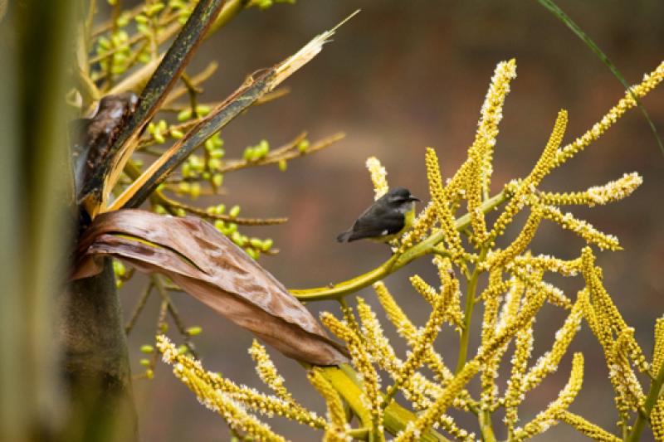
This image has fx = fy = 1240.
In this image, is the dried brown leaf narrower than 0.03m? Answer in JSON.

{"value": false}

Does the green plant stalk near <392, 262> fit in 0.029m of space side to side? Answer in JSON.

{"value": true}

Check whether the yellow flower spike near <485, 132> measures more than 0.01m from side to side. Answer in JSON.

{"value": true}

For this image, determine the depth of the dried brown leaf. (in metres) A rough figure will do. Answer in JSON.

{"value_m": 1.2}

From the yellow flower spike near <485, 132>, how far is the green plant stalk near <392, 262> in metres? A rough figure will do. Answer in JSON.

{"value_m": 0.2}

